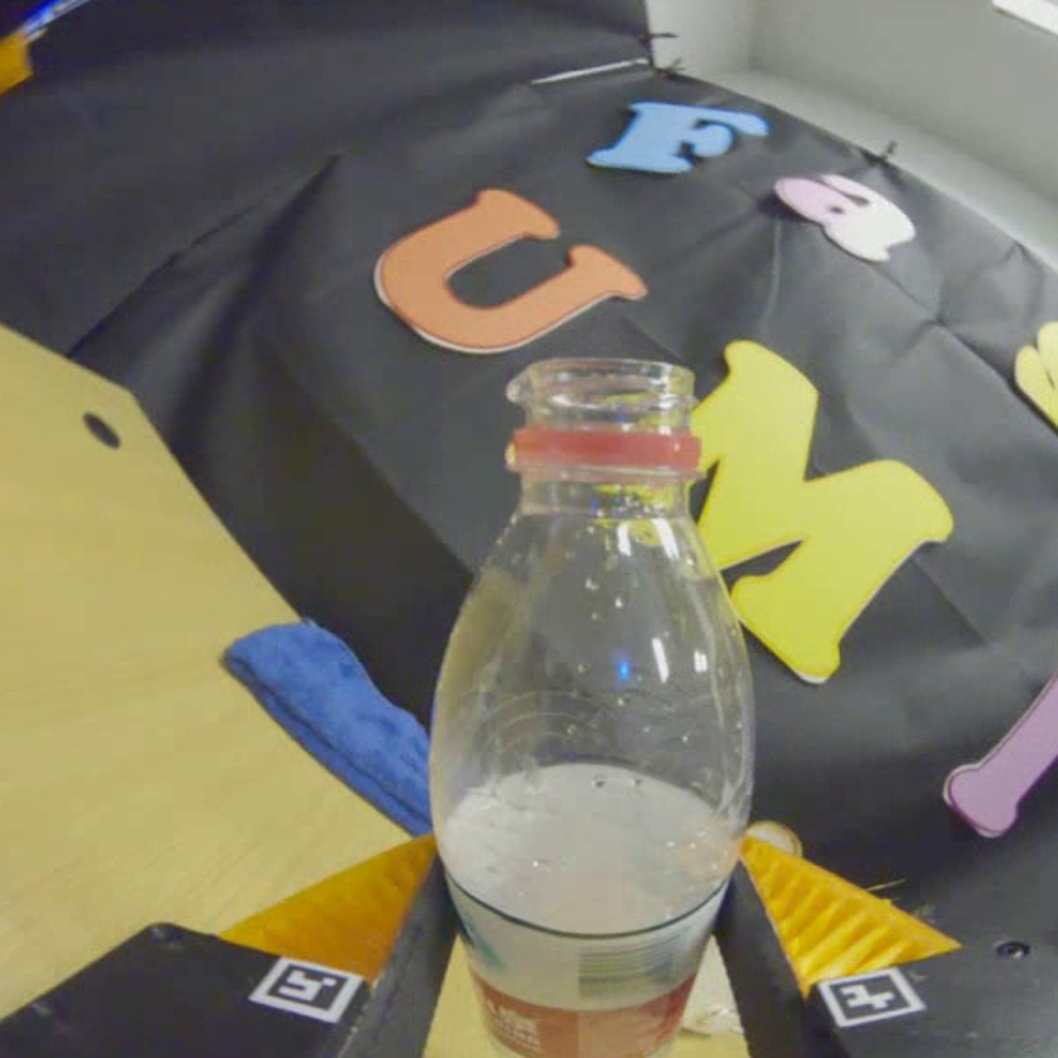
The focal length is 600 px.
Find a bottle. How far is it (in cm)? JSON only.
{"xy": [586, 760], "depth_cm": 9.3}
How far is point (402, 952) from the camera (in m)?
0.081
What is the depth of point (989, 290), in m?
0.732
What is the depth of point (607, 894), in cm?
9.3
